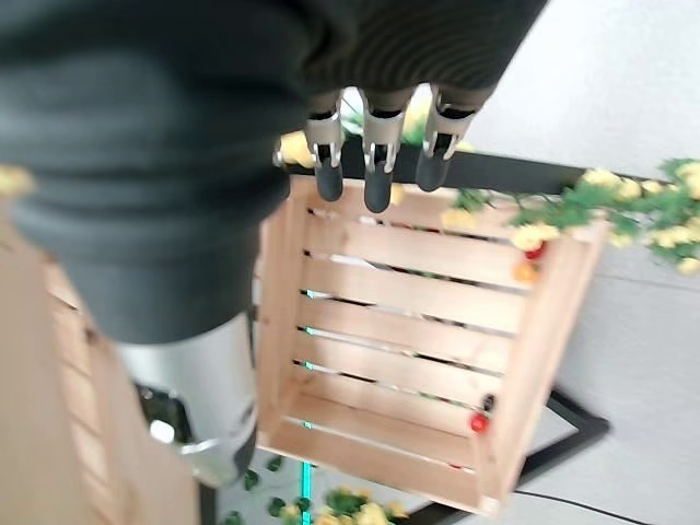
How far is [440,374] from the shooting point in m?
0.566

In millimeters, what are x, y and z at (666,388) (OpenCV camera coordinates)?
(626, 206, 644)

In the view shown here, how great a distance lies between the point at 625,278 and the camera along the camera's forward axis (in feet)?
2.297

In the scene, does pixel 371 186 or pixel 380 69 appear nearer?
pixel 380 69

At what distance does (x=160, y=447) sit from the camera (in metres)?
0.218

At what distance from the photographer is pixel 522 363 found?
1.543ft

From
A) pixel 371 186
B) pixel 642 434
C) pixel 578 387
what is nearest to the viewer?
pixel 371 186

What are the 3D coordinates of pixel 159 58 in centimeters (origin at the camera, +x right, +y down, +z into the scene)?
(-2.0, -2.6, 4.0)

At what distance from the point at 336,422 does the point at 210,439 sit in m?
0.532

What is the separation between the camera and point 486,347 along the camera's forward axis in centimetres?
54.5

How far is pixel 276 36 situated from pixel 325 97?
2.82 inches

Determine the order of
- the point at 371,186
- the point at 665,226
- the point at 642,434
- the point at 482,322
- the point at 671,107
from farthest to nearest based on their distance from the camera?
the point at 642,434 > the point at 671,107 > the point at 482,322 > the point at 665,226 > the point at 371,186

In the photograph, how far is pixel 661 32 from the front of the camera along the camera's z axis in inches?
23.38

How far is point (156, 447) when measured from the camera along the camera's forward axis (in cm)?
21.6

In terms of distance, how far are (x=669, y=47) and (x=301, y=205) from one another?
28.14 inches

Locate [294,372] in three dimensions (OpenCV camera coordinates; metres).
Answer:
(-0.068, 0.163, 0.605)

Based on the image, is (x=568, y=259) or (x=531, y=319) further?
(x=531, y=319)

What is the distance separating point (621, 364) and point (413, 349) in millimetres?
486

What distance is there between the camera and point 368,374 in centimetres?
58.8

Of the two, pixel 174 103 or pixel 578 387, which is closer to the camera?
pixel 174 103

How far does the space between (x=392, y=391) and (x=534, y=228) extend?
361mm

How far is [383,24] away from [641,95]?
842 millimetres

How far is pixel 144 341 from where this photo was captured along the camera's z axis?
56 millimetres
